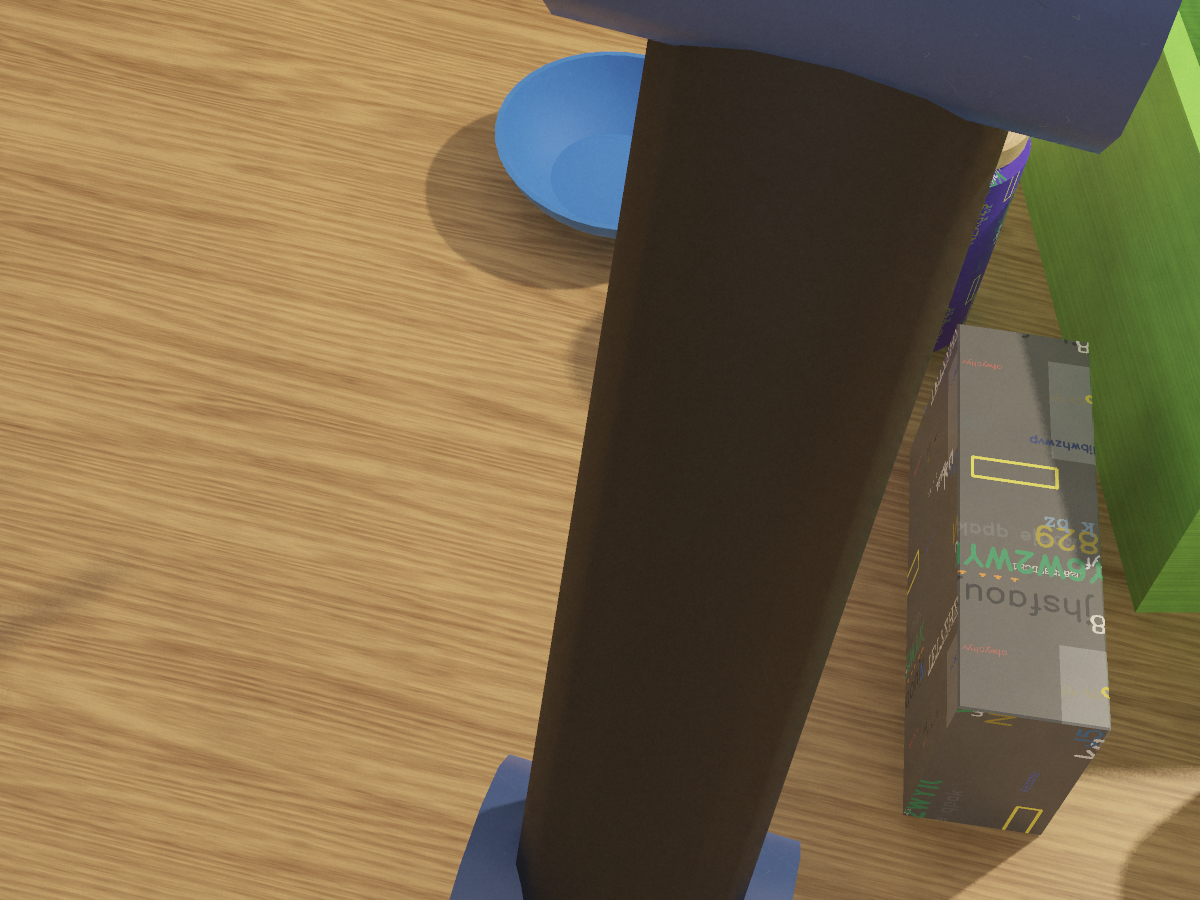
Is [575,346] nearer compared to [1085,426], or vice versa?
[1085,426]

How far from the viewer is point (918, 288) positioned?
0.332 metres

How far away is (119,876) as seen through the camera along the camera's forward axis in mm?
694

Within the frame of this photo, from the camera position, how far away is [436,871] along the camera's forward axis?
27.80 inches

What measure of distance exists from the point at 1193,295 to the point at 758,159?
491 millimetres

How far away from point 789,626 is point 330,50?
66.7cm

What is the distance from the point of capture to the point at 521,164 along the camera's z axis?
91.9 centimetres

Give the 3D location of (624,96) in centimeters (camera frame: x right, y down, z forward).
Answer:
(1.3, -19.1, 95.6)

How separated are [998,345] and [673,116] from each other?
478 mm

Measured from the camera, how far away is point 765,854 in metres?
0.544

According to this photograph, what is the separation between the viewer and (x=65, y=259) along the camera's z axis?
34.59 inches

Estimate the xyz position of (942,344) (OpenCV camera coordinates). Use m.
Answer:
(0.170, -0.052, 0.879)

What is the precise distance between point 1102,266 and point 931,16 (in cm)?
60.8

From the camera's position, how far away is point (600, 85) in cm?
95.3

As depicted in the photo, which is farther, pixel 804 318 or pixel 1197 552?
pixel 1197 552

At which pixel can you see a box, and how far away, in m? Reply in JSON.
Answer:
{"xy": [1004, 585], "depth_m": 0.694}

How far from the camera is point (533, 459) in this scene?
82.9 cm

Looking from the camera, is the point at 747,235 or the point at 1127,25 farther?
the point at 747,235
